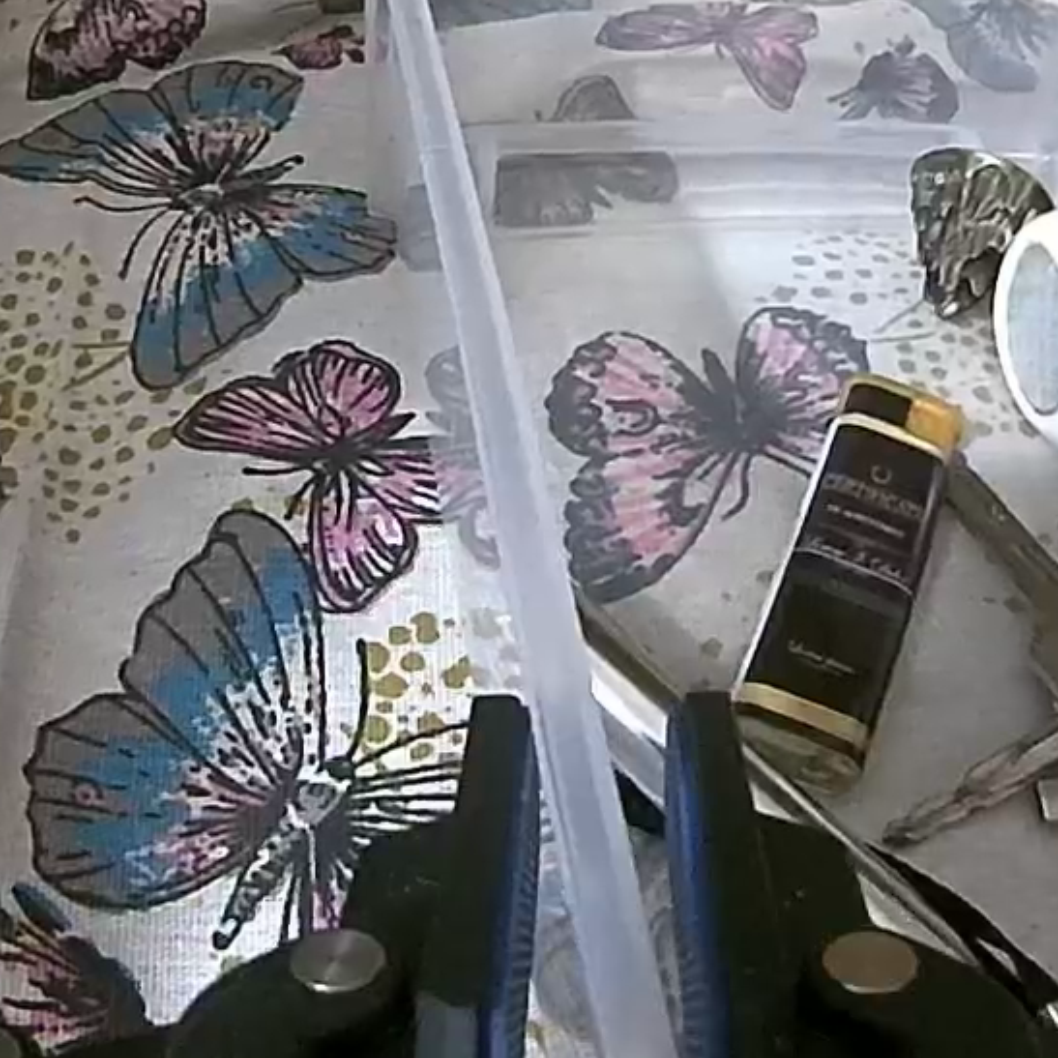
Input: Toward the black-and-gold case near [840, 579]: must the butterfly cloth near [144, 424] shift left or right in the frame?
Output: Right.
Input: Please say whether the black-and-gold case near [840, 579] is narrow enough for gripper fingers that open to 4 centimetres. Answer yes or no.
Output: Yes.
